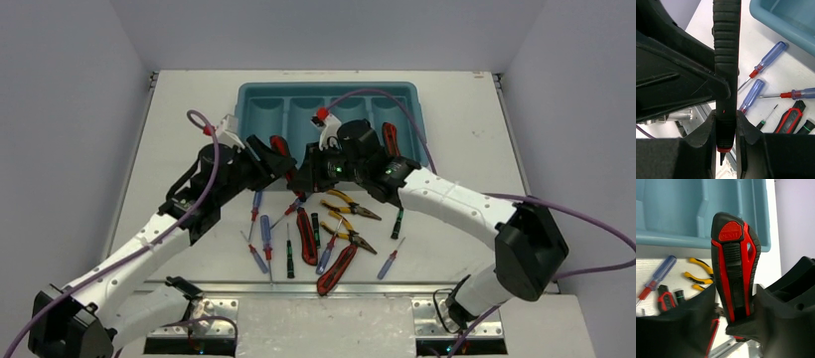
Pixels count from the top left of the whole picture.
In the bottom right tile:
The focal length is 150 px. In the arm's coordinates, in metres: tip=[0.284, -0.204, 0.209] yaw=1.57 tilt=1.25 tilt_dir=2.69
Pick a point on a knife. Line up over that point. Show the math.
Knife: pixel (732, 261)
Spot straight below the gripper: (653, 288)
Offset right in the image ~ -0.032 m, after correcting for the viewing angle (in raw pixels, the point is right of the landing spot)
Offset up in the image ~ 0.018 m
Image right, in the arm's axes = (cos(yaw), sin(yaw)) = (cos(1.57), sin(1.57)) = (0.001, 1.000)
Image up, in the arm's axes = (-sin(yaw), cos(yaw)) = (-1.000, 0.001)
Move = offset right * image right + offset up * image up = -0.032 * (0.001, 1.000) + 0.018 * (-1.000, 0.001) = (-0.018, -0.032) m
New position = tip + move = (0.284, -0.204) + (-0.018, -0.032) = (0.266, -0.236) m
Length of the move = sqrt((-0.018)**2 + (-0.032)**2) = 0.037 m
Lined up already (within 0.02 m)? 0.037 >= 0.02, so no
